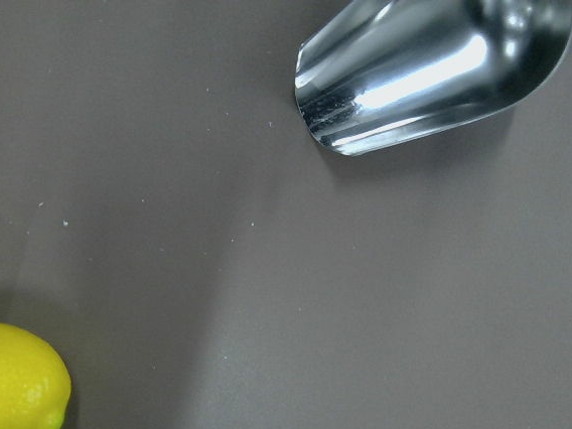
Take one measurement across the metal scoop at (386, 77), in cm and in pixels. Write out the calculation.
Physical size ≈ 13.5 cm
Edges: (295, 77), (547, 77)
Size in pixels = 547 − 295 = 252 px
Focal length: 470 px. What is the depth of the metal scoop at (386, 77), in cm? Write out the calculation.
Depth = focal length × physical size ÷ size in pixels = 470 × 13.5 ÷ 252 = 25.2 cm
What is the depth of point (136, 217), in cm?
29.6
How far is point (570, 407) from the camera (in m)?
0.30
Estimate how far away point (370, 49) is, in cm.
26.6
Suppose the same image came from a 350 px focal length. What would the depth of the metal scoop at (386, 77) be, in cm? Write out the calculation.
Depth = focal length × physical size ÷ size in pixels = 350 × 13.5 ÷ 252 = 18.8 cm
